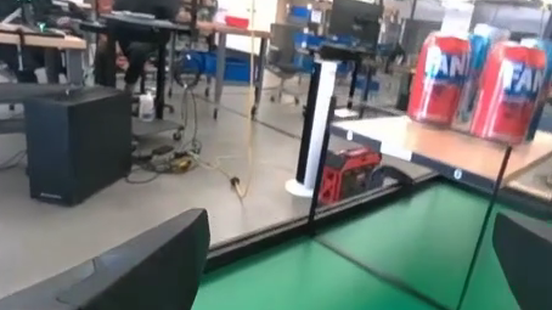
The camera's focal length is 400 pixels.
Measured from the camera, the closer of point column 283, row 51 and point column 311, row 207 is point column 311, row 207.
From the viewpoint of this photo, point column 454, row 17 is 3823 mm away.
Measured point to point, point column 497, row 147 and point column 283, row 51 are 4372 mm apart.
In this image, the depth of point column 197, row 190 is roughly 2436 mm.
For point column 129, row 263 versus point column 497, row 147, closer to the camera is point column 129, row 263.
